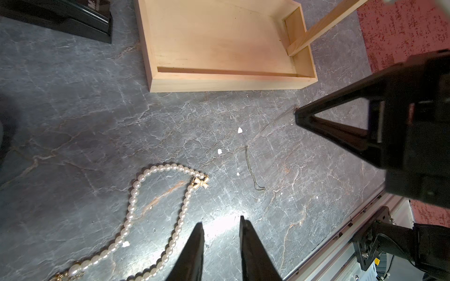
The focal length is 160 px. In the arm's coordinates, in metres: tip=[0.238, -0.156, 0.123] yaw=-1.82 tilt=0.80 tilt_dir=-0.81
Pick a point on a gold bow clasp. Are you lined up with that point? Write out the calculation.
Gold bow clasp: pixel (197, 183)
Spot straight below the gripper: (178, 199)
Gap right in the picture ≈ 0.021 m
Gap up in the picture ≈ 0.018 m
Picture right, in the arm's axes = (cos(yaw), sin(yaw)) = (cos(-1.82), sin(-1.82)) = (-0.247, -0.969)
Picture up, in the arm's axes = (-sin(yaw), cos(yaw)) = (0.969, -0.247)
Move = gap right * picture right + gap up * picture up = 0.021 * (-0.247, -0.969) + 0.018 * (0.969, -0.247) = (0.012, -0.025) m
Target = tip + move = (0.238, -0.156) + (0.012, -0.025) = (0.250, -0.181) m
Length of the move = sqrt(0.012^2 + (-0.025)^2) = 0.028 m
Lined up (within 0.02 m)? 0.028 >= 0.02, so no
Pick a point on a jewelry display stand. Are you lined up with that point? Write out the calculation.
Jewelry display stand: pixel (214, 45)
Spot straight below the gripper: (178, 199)
Gap right in the picture ≈ 0.042 m
Gap up in the picture ≈ 0.211 m
Picture right, in the arm's axes = (cos(yaw), sin(yaw)) = (cos(-1.82), sin(-1.82)) = (-0.247, -0.969)
Picture up, in the arm's axes = (-sin(yaw), cos(yaw)) = (0.969, -0.247)
Move = gap right * picture right + gap up * picture up = 0.042 * (-0.247, -0.969) + 0.211 * (0.969, -0.247) = (0.194, -0.093) m
Target = tip + move = (0.238, -0.156) + (0.194, -0.093) = (0.432, -0.249) m
Length of the move = sqrt(0.194^2 + (-0.093)^2) = 0.215 m
Lined up (within 0.02 m)? 0.215 >= 0.02, so no
